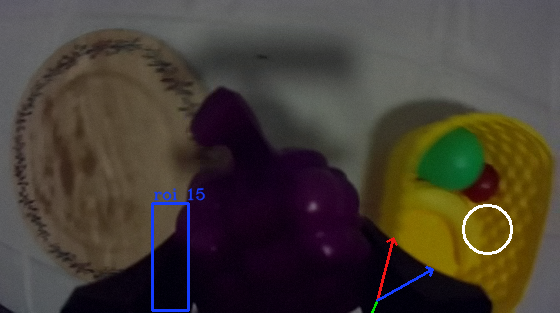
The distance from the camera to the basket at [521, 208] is 28.0 cm.
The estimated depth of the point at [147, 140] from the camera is 32.4 cm.
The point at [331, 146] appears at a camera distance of 33.2 cm.
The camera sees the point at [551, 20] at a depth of 32.3 cm.
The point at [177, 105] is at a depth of 31.7 cm.
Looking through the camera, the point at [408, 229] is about 33.9 cm away.
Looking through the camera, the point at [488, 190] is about 30.2 cm away.
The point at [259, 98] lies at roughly 32.6 cm from the camera.
